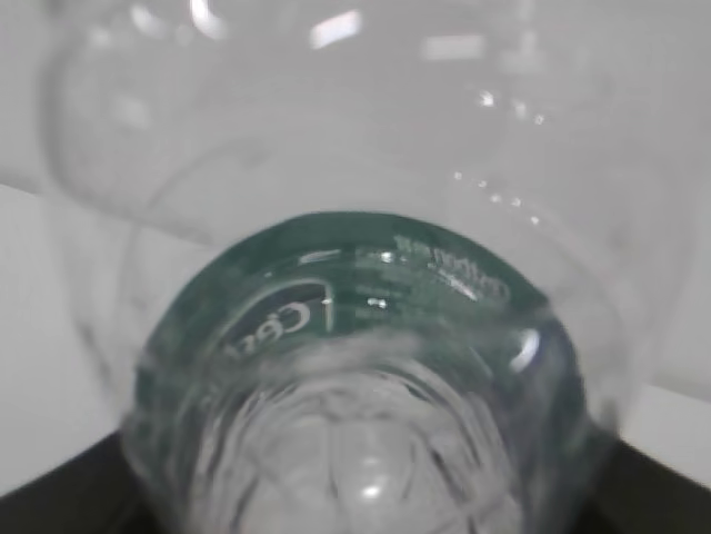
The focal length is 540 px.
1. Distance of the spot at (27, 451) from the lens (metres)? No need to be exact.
0.34
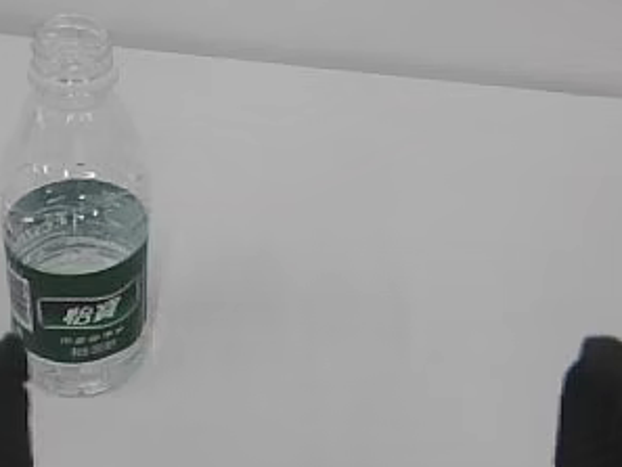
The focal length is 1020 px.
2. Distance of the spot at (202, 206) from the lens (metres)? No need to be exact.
0.57
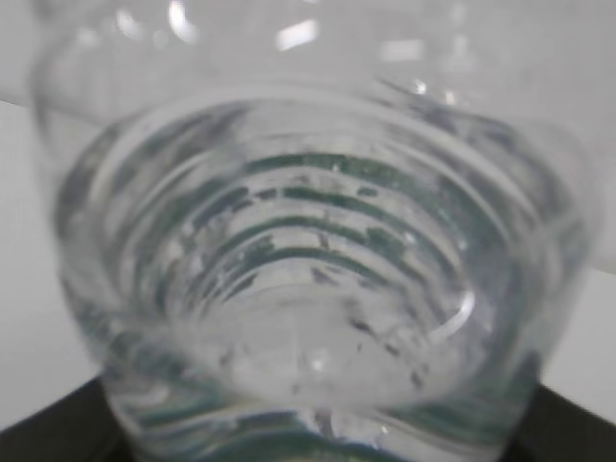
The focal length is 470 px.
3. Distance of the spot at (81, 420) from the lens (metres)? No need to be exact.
0.07
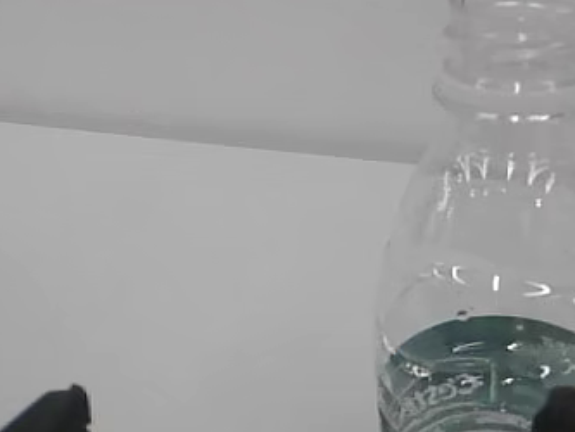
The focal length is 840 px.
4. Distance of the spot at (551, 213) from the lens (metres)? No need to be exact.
0.43
